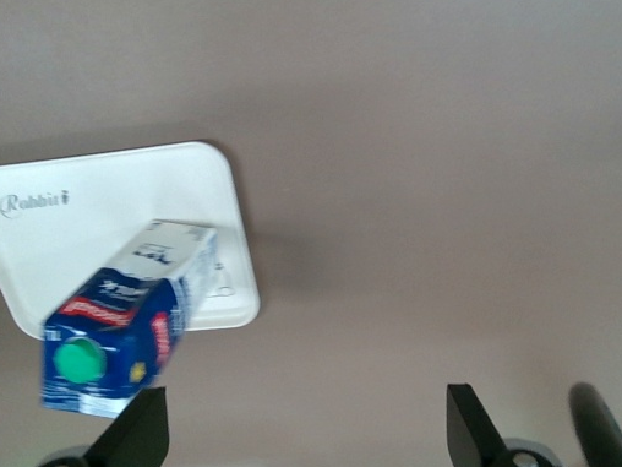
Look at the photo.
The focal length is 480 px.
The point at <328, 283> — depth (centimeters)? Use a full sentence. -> From the lens, the point at <328, 283> is about 53.0 cm away.
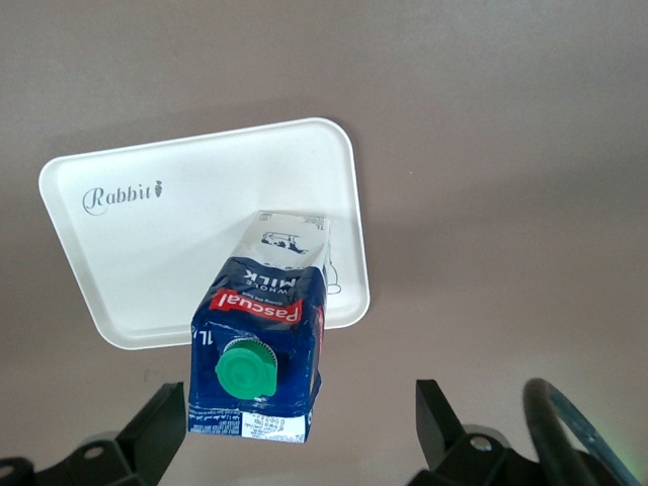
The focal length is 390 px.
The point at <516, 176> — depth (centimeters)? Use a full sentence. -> From the lens, the point at <516, 176> is about 37.0 cm away.
